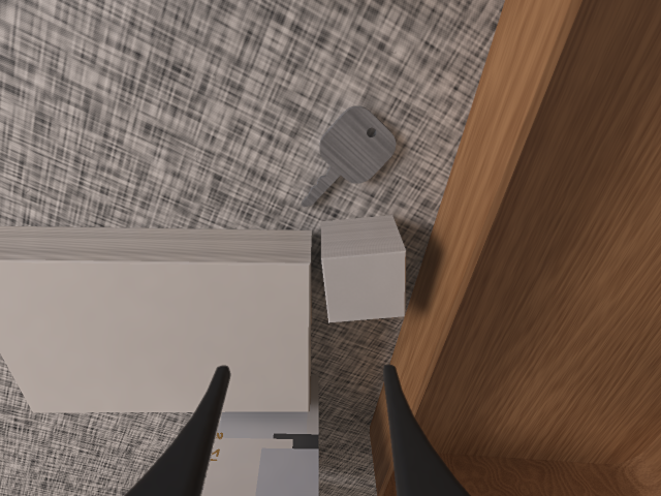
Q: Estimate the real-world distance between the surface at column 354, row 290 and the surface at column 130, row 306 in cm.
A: 9.8
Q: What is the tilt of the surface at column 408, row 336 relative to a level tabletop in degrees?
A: 90
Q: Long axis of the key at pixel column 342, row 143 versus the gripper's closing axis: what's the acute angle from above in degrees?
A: 47
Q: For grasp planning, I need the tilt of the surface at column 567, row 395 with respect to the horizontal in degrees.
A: 0
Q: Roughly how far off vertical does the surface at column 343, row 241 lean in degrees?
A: 0
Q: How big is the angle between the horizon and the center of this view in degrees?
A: 60
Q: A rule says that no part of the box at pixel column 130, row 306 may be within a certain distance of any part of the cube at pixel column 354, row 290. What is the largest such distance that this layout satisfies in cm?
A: 0.5
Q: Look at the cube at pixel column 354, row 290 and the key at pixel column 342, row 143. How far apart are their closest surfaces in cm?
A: 1.0
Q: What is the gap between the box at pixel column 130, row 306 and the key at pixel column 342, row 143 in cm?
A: 1.3
